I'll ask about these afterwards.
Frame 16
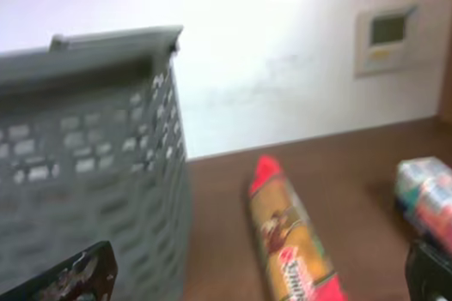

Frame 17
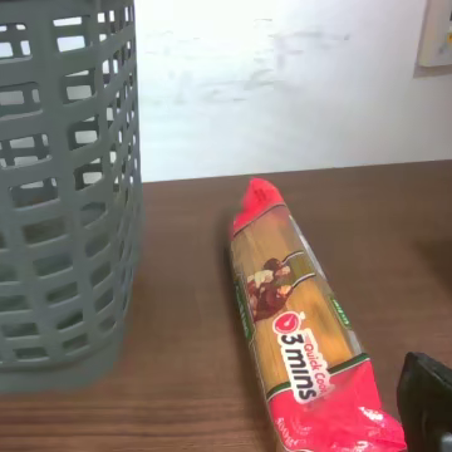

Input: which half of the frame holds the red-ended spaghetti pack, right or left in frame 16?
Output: right
